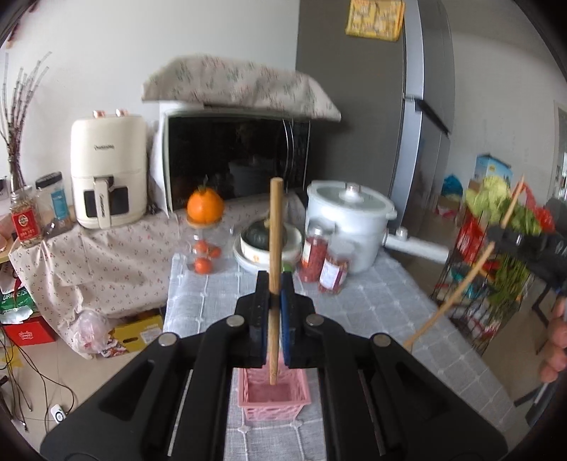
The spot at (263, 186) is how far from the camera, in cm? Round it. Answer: roughly 65 centimeters
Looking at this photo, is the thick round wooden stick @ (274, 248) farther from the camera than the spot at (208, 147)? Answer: no
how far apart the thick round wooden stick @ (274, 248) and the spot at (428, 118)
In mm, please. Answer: roughly 791 millimeters
